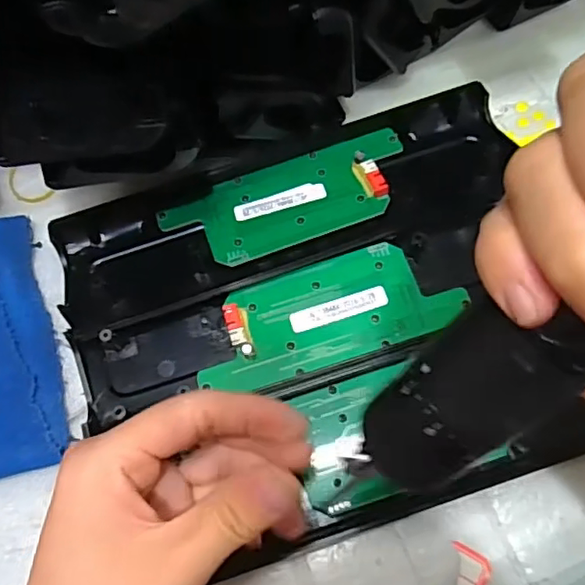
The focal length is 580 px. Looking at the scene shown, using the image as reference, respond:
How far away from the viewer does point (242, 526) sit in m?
0.185

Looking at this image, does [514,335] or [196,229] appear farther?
[196,229]

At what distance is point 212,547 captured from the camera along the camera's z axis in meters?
0.185

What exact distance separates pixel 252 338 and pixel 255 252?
4.4 cm

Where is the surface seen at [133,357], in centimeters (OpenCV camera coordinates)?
(-8.0, 3.3, 29.0)

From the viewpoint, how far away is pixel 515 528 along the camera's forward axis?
0.260 meters

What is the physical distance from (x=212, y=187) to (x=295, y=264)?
0.066 meters

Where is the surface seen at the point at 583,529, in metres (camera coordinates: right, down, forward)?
(0.130, 0.106, 0.259)

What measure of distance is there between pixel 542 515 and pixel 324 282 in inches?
5.78

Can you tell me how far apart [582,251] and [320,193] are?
0.203 meters

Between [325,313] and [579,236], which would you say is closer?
[579,236]

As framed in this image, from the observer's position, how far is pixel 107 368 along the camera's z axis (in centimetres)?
28.6

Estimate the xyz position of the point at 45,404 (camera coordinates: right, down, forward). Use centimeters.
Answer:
(-12.1, 5.5, 28.3)

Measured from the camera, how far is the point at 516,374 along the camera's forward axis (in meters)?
0.137

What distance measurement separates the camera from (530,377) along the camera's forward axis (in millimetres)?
136

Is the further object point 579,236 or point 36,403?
point 36,403

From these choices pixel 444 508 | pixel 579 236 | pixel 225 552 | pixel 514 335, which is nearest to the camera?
pixel 579 236

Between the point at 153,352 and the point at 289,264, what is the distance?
8.2cm

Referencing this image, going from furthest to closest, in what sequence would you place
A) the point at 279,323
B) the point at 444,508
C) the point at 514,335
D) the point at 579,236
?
1. the point at 279,323
2. the point at 444,508
3. the point at 514,335
4. the point at 579,236

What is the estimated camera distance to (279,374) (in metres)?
0.277

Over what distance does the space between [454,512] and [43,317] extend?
0.733 feet

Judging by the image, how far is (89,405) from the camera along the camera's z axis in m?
0.280

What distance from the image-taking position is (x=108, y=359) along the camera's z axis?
28.7 cm
